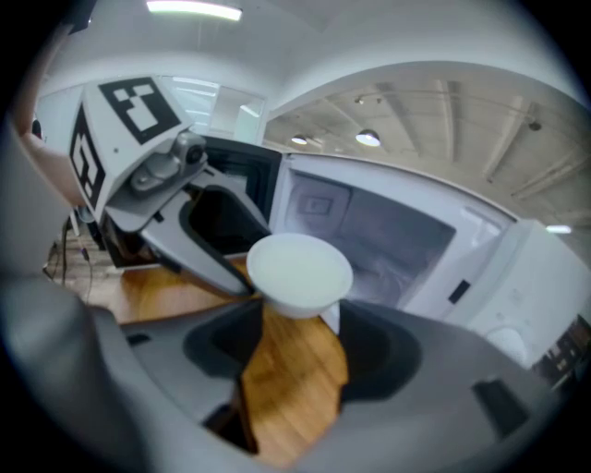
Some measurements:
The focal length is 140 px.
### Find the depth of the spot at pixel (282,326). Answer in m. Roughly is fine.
about 0.20 metres

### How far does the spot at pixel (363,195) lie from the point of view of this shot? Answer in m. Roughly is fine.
about 0.41 metres

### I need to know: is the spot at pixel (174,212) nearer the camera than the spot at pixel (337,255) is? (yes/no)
yes

